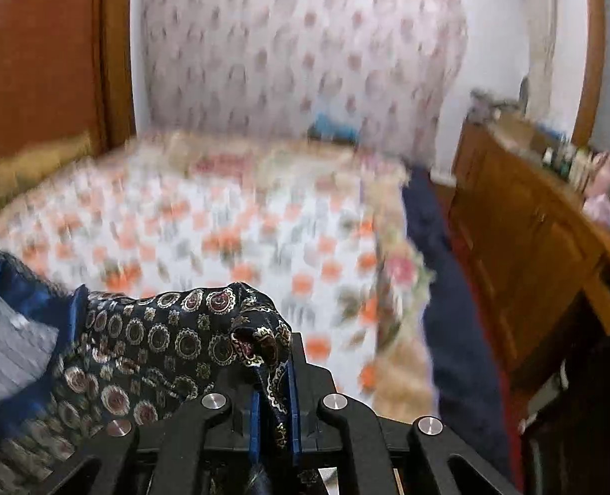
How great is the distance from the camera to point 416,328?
1.988 feet

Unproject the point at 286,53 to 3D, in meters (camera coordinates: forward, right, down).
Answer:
(1.786, -0.090, -1.307)

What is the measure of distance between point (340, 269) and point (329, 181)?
89.7 cm

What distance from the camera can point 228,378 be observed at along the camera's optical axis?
85 mm

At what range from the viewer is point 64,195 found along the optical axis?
396mm

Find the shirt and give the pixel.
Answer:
[155, 347]

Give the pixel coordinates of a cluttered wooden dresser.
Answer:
[550,223]

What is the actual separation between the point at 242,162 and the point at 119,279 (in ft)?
3.429

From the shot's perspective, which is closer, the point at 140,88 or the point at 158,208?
the point at 158,208

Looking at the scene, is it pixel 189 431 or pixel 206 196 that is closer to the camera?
pixel 189 431

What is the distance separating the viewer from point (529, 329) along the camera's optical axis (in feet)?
3.247

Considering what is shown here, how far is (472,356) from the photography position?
0.550 metres

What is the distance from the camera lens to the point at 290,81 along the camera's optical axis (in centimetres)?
189.6

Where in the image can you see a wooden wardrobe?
[35, 49]

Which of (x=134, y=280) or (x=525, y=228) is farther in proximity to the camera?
(x=525, y=228)

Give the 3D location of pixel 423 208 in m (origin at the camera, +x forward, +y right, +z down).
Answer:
(1.085, 0.441, -0.145)

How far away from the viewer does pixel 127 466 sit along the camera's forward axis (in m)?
0.047

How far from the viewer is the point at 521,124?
4.070ft

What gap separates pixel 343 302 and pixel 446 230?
825mm

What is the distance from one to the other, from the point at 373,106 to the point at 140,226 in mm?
1937
